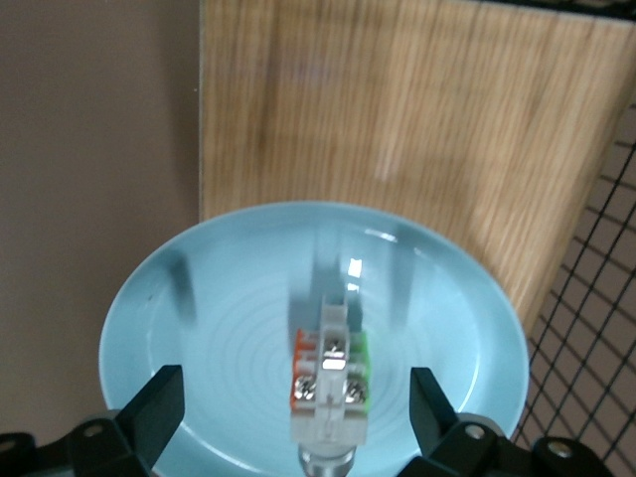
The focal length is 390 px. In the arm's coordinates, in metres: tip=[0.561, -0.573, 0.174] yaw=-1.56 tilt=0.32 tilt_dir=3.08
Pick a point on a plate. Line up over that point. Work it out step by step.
Plate: at (150, 289)
Spot straight below the gripper: (296, 388)
Gap right in the picture ≈ -0.057 m
Gap up in the picture ≈ 0.046 m
Picture right, in the arm's axes = (cos(yaw), sin(yaw)) = (cos(-1.56), sin(-1.56)) = (0.011, -1.000)
Picture up, in the arm's axes = (-sin(yaw), cos(yaw)) = (1.000, 0.011)
Move = gap right × picture right + gap up × picture up = -0.057 × (0.011, -1.000) + 0.046 × (1.000, 0.011) = (0.045, 0.058) m
New position = tip + move = (0.561, -0.573) + (0.045, 0.058) = (0.606, -0.515) m
Length of the move = √(0.045² + 0.058²) = 0.073 m
Already lined up (within 0.02 m)? 0.073 ≥ 0.02, so no
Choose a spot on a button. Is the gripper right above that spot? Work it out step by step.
Button: at (328, 384)
Spot straight below the gripper: (296, 388)
Gap right in the picture ≈ 0.013 m
Gap up in the picture ≈ 0.017 m
Picture right, in the arm's axes = (cos(yaw), sin(yaw)) = (cos(-1.56), sin(-1.56)) = (0.011, -1.000)
Picture up, in the arm's axes = (-sin(yaw), cos(yaw)) = (1.000, 0.011)
Move = gap right × picture right + gap up × picture up = 0.013 × (0.011, -1.000) + 0.017 × (1.000, 0.011) = (0.017, -0.013) m
New position = tip + move = (0.561, -0.573) + (0.017, -0.013) = (0.578, -0.586) m
Length of the move = √(0.017² + (-0.013)²) = 0.021 m
Lined up (within 0.02 m)? 0.021 ≥ 0.02, so no
